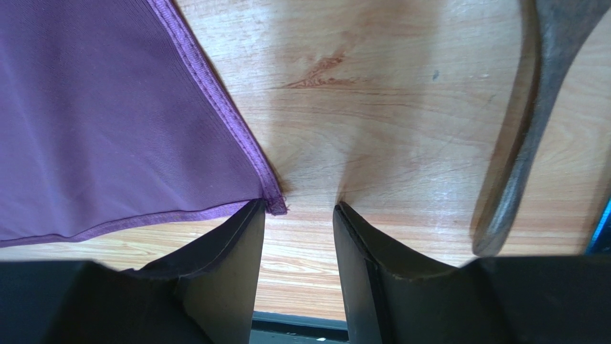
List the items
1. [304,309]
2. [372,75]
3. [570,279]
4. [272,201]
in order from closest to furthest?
1. [570,279]
2. [372,75]
3. [272,201]
4. [304,309]

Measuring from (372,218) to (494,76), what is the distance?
8.1 cm

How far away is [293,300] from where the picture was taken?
233mm

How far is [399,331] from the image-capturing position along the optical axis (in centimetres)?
6.1

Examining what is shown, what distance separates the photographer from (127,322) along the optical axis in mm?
42

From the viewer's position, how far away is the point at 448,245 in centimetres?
15.4

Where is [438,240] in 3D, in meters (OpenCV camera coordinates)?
(0.068, 0.035, 0.153)

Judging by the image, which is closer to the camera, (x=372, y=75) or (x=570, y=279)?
(x=570, y=279)

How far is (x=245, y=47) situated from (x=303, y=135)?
40mm

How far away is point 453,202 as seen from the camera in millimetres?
134

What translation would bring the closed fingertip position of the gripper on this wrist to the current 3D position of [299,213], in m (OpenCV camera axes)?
(-0.001, 0.005, 0.011)

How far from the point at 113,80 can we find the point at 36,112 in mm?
54

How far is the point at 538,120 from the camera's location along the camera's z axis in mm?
98

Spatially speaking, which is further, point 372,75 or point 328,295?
point 328,295

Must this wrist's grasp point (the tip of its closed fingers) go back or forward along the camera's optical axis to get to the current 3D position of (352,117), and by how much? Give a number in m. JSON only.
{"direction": "back", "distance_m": 0.034}

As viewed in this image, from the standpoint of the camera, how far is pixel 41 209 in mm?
214

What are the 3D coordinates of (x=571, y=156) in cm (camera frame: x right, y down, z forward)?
(9.5, -0.5, 10.8)

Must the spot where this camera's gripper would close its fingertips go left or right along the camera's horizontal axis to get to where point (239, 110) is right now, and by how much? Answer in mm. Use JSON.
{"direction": "left", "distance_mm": 24}

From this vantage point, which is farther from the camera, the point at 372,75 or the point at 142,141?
the point at 142,141

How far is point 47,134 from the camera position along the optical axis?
6.10 inches

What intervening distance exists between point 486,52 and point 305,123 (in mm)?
64

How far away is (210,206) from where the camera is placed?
0.169 metres

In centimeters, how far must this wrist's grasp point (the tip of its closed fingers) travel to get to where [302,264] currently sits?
6.2

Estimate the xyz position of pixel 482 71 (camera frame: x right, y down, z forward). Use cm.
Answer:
(5.6, -3.1, 9.5)

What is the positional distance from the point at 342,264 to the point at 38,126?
163mm

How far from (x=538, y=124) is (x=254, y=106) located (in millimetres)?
98

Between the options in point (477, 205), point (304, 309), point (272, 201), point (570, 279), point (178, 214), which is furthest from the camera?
point (304, 309)
